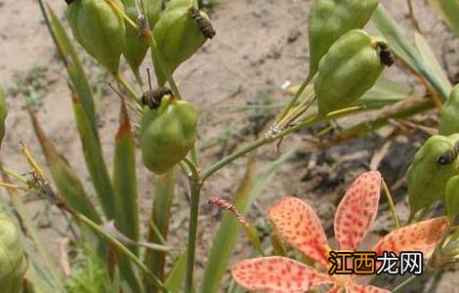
the flower petal @ (x=357, y=210)_width:
1 cm.
depth at the spotted petal @ (x=414, y=236):
38 cm.
the plant stem @ (x=256, y=146) to the flower petal @ (x=357, y=210) straight line:
4 cm.
further back: the thin branching stalk @ (x=391, y=205) or the green leaf @ (x=125, y=180):
The green leaf.
